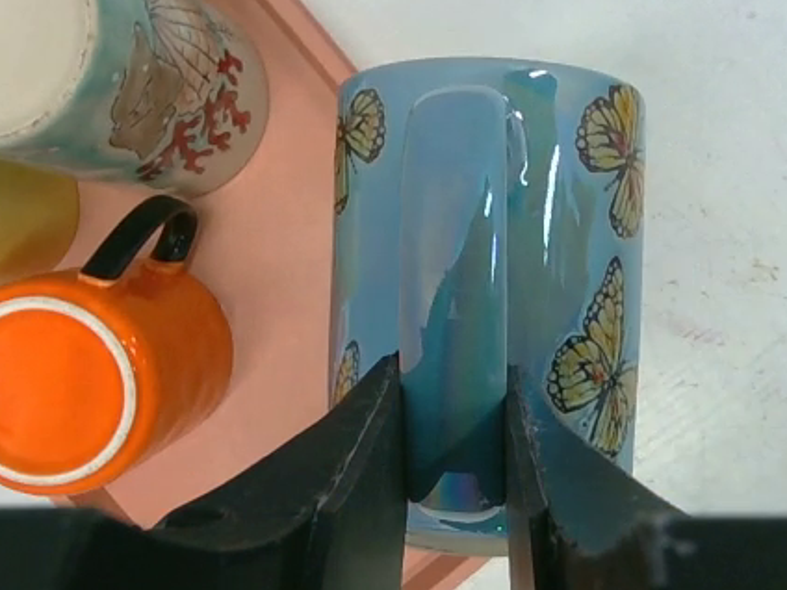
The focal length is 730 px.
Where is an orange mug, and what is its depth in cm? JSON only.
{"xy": [69, 370], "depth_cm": 26.4}
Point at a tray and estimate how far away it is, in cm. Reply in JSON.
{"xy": [264, 256], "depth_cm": 34.7}
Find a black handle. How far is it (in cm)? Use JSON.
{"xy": [169, 212], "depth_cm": 30.6}
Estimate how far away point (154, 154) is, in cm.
26.7
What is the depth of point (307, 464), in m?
0.09
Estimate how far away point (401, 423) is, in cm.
13.2
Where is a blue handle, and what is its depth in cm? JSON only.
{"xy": [461, 128], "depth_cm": 13.0}
